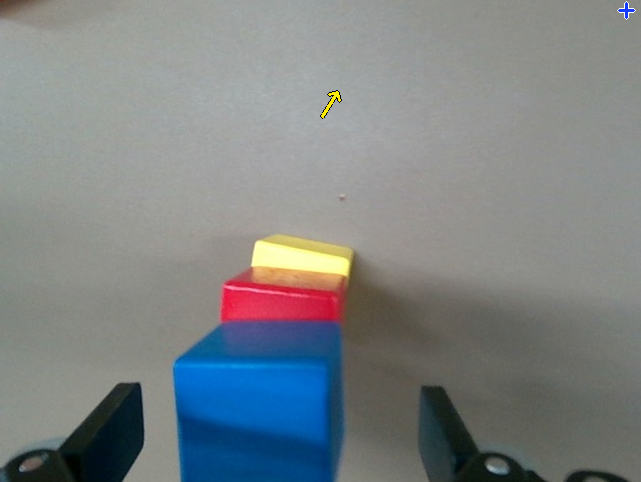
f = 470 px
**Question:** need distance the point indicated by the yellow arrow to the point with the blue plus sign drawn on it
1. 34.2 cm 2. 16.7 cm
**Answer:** 2.

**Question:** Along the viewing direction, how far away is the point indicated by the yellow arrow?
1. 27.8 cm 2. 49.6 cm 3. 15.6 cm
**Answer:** 1.

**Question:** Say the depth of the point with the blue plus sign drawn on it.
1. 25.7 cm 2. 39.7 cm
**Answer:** 1.

